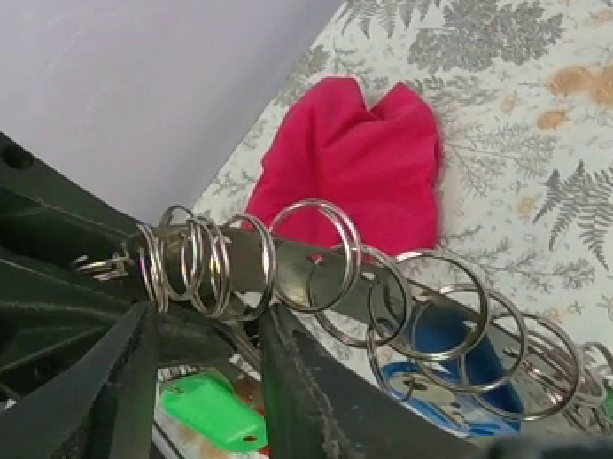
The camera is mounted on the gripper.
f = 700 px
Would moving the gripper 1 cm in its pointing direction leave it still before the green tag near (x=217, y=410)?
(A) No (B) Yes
(B)
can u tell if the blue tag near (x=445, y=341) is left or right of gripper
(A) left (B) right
(B)
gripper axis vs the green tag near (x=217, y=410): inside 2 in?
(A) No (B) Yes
(A)
